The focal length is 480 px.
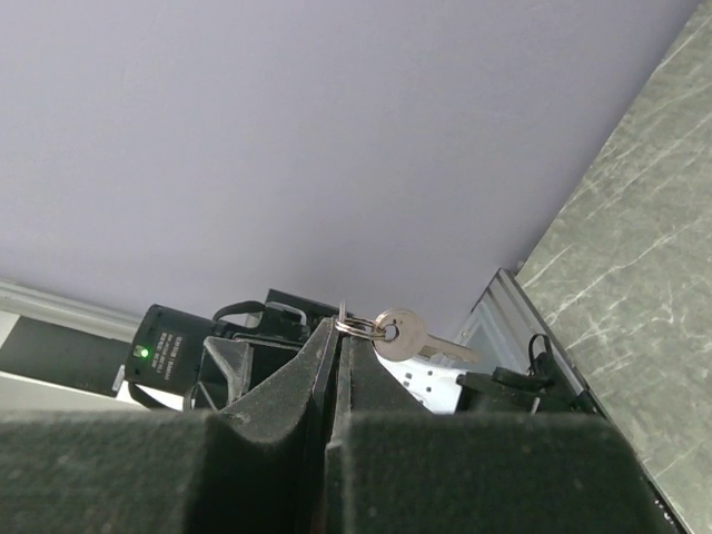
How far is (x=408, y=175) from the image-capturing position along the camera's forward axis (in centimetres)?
69.7

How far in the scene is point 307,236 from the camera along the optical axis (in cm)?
73.5

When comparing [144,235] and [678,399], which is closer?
[678,399]

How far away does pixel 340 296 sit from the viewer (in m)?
0.80

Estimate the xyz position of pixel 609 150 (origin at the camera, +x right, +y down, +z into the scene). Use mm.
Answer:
(343, -158, 645)

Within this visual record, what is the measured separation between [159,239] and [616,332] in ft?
2.06

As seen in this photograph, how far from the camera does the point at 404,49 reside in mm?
610

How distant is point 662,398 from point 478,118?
0.41 m

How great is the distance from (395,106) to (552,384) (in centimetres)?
40.9

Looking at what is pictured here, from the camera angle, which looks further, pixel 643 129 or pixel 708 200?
pixel 643 129

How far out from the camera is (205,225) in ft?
2.36

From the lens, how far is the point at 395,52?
2.006ft

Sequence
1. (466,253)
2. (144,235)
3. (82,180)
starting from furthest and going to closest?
(466,253) > (144,235) > (82,180)

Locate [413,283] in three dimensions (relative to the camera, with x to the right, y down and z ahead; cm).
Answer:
(9.4, 2.6, 79.2)

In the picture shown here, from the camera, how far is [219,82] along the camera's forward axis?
2.027ft

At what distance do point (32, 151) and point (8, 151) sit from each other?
32mm

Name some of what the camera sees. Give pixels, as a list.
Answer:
- key (416, 334)

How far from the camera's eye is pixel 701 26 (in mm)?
564
